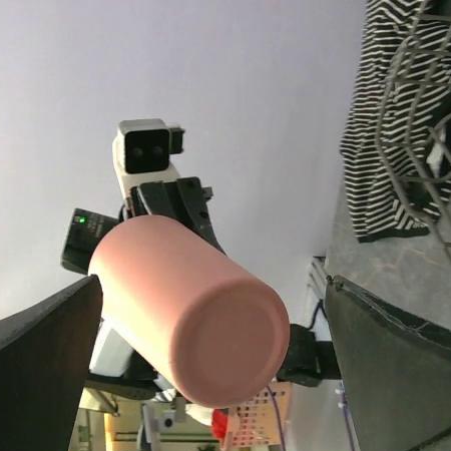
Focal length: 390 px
What width must the gripper clear to close on the salmon-pink tumbler near (210, 326), in centimetres? It measures about 6.2 centimetres.
Please compare the black-and-white striped cloth near (378, 212) and the salmon-pink tumbler near (210, 326) and say which is nearer to the camera. Looks like the salmon-pink tumbler.
